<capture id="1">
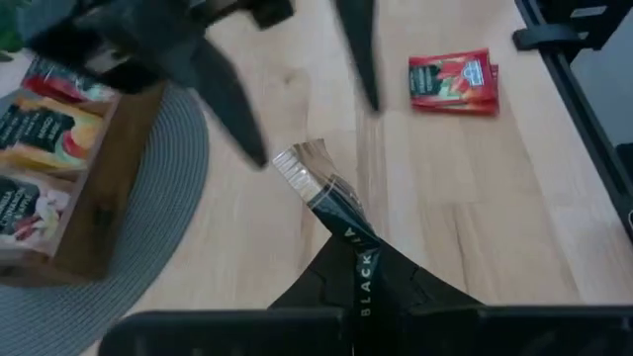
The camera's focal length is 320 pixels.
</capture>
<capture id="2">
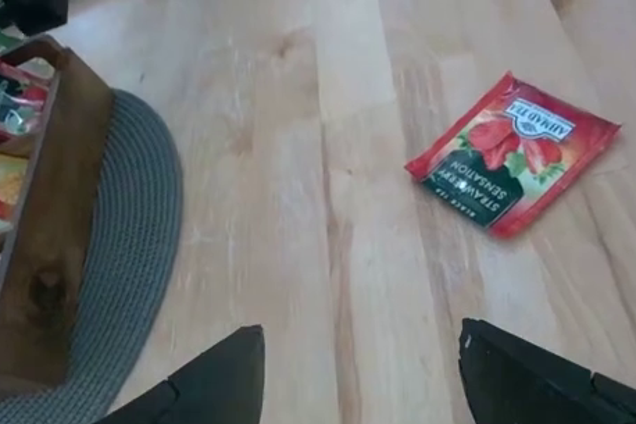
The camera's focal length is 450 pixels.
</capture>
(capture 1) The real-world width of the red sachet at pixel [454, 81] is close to 7.2 cm.
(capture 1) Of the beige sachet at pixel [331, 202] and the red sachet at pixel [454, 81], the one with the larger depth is the red sachet.
